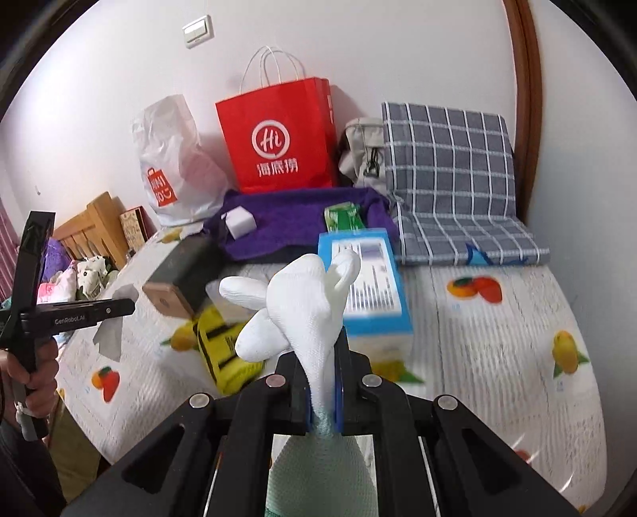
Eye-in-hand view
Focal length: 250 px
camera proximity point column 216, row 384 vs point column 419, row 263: point column 216, row 384
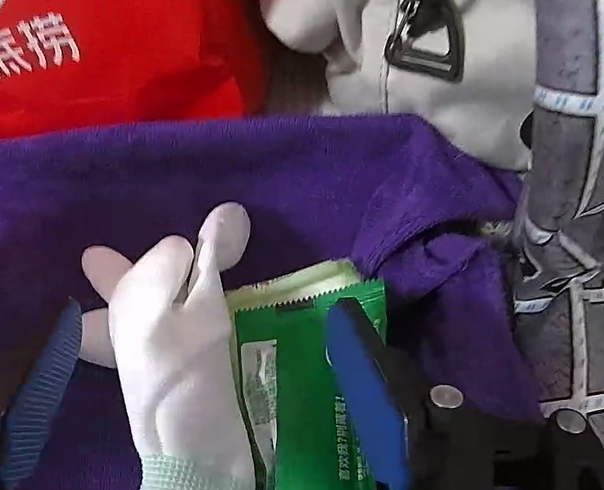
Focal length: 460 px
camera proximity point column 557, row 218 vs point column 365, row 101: point column 557, row 218
